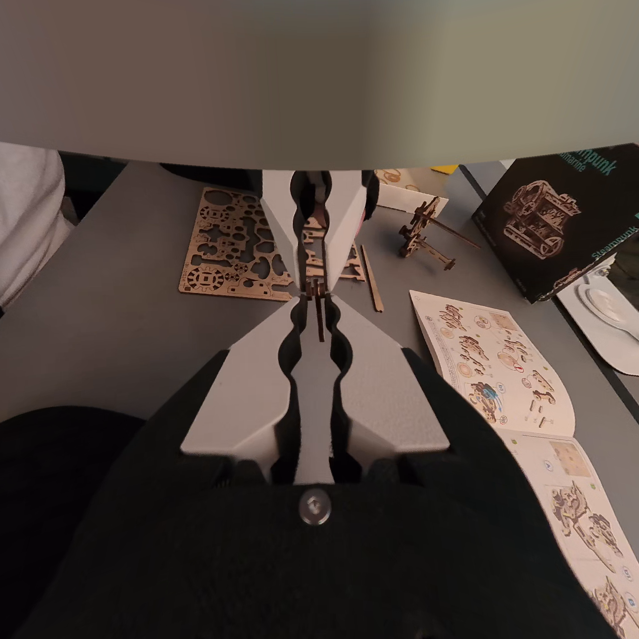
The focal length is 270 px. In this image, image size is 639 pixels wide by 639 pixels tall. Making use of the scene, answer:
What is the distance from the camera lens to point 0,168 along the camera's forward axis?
18.4 cm

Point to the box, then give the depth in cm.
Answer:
[560, 221], 33.1 cm

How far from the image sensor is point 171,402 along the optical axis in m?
0.076

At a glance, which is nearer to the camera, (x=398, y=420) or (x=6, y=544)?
(x=398, y=420)

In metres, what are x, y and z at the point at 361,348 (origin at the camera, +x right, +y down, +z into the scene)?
(0.015, 0.010, 0.095)

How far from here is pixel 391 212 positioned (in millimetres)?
412

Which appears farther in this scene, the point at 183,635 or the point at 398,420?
the point at 398,420

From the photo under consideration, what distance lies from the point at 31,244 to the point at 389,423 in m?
0.298

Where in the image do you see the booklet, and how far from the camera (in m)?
[491,363], 0.260 m

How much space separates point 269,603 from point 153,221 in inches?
12.36

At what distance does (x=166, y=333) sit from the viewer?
20.6cm

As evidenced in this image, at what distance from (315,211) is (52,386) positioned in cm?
22.6

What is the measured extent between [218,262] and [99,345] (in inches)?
4.66

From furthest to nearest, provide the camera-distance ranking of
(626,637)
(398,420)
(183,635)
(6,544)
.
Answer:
(626,637), (6,544), (398,420), (183,635)

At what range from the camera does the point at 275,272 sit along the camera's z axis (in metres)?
0.275

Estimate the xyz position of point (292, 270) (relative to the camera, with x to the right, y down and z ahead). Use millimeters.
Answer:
(-16, -29, 158)

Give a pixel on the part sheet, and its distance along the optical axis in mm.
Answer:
(224, 256), 265 mm

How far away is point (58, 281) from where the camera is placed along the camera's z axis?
0.207 meters

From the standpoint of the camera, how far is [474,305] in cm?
33.1

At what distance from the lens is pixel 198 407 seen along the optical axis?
7.4 centimetres
